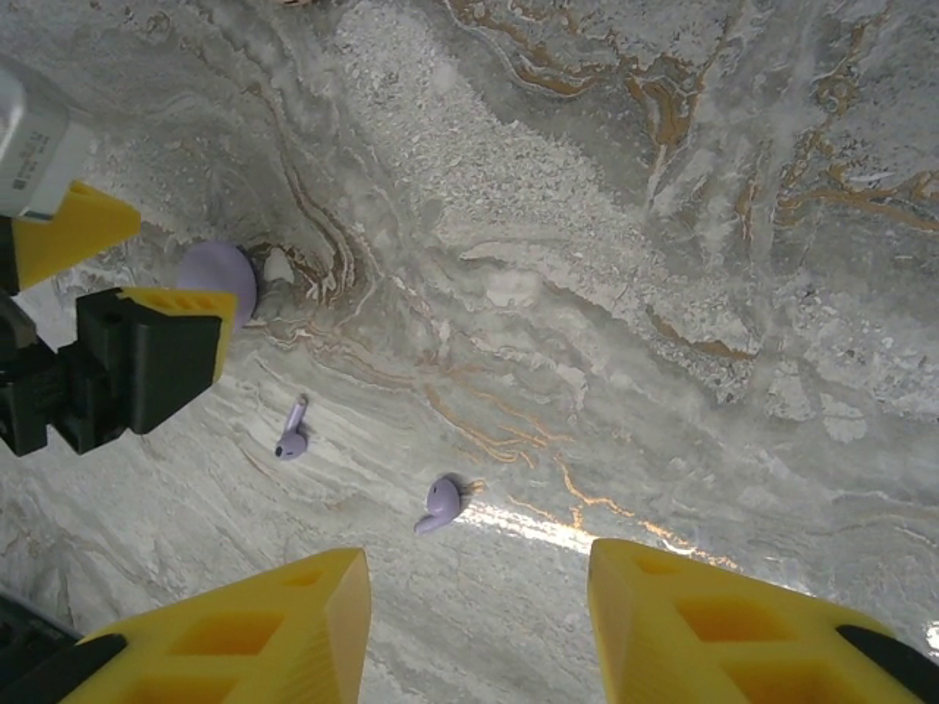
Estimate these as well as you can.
Suppose a pointer is wrongly resting on the earbud at (445, 502) instead of the purple rounded disc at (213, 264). To fix it, should it slide right or left in the picture?
1. right
2. left
Answer: 2. left
Suppose the picture is rotated 180 degrees. Which side of the gripper would the purple rounded disc then be on, left or right?
1. right
2. left
Answer: 1. right
If someone viewed this photo upside down, would the purple rounded disc look lower than the earbud at (445, 502) to them?
1. yes
2. no
Answer: 1. yes
